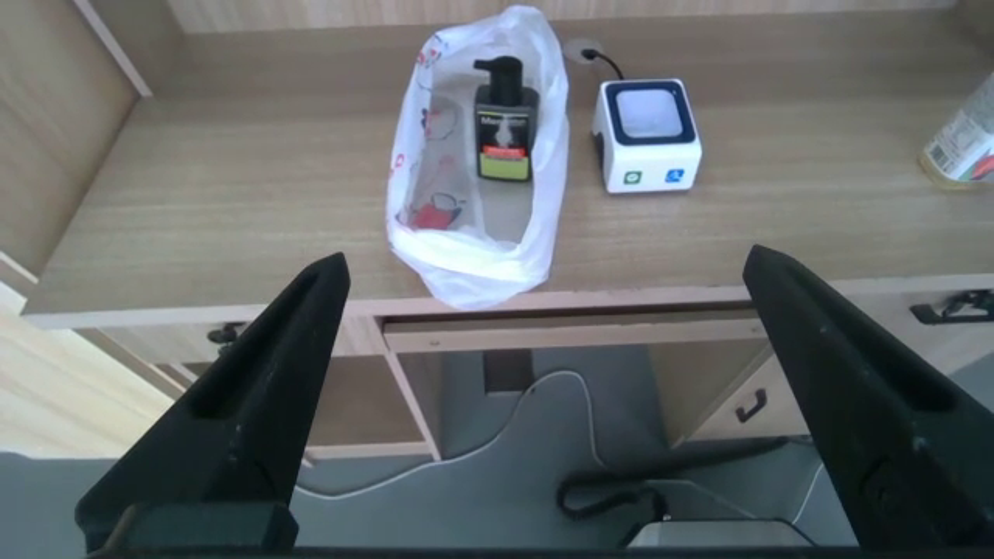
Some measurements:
> Does the bottle near (505,107) fit in 10 centimeters of space side to side?
yes
> How much distance separates the camera from the bottle near (505,107)?
49.3 centimeters
> Tell me how far into the scene the black cap sits, measured from the camera.
46.9 centimeters
